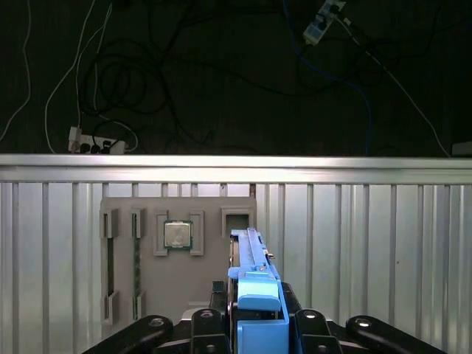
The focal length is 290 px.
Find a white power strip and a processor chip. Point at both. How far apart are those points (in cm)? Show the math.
White power strip: pixel (77, 138), depth ≈ 119.0 cm
Processor chip: pixel (178, 231), depth ≈ 37.2 cm
Difference across the image ≈ 62.4 cm
Depth difference = 119.0 − 37.2 = 81.8 cm
Distance = √(difference across the image² + depth difference²) = √(62.4² + 81.8²) = 102.9 cm
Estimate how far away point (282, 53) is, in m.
1.216
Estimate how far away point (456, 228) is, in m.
0.410
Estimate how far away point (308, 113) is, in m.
1.230
